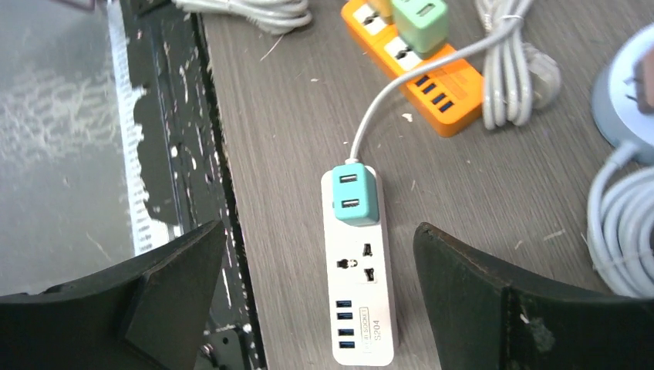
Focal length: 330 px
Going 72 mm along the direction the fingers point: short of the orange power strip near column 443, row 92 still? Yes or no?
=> Yes.
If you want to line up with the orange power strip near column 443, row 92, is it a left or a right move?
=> Right.
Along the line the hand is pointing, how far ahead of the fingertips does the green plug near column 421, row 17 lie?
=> About 169 mm.
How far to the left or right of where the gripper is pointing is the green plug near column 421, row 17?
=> 76 mm right.
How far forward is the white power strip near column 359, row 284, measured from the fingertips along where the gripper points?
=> About 30 mm.
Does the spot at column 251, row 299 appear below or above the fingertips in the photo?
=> Below.
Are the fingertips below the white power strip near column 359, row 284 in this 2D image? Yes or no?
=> No.
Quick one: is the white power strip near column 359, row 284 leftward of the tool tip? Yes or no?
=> No.
